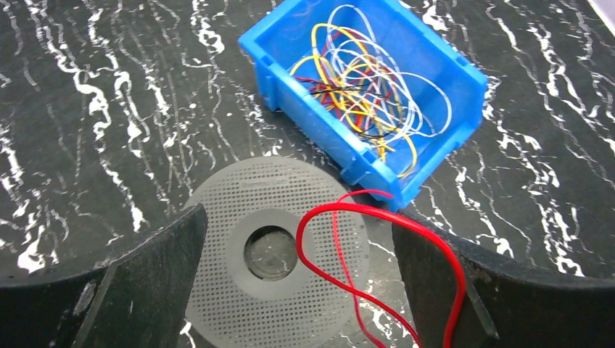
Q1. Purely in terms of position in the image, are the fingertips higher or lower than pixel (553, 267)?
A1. higher

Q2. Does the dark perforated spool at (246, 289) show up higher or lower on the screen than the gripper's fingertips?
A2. lower

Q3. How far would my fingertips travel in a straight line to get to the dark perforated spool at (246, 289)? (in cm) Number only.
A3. 18.6

